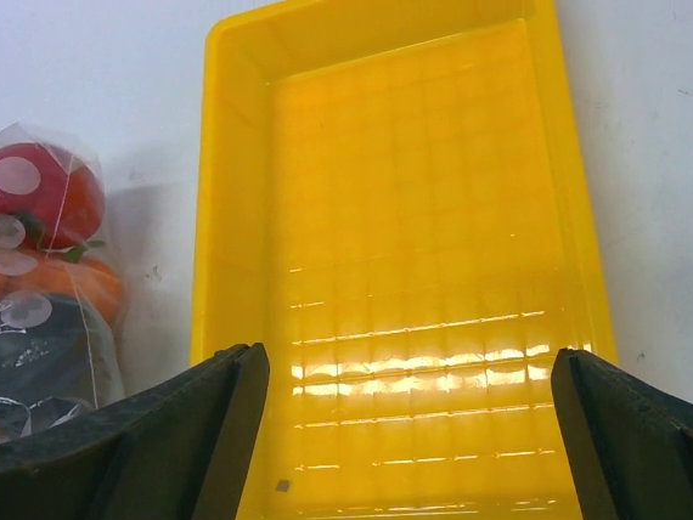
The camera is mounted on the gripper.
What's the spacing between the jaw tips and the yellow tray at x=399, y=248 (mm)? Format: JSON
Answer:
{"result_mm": 227}
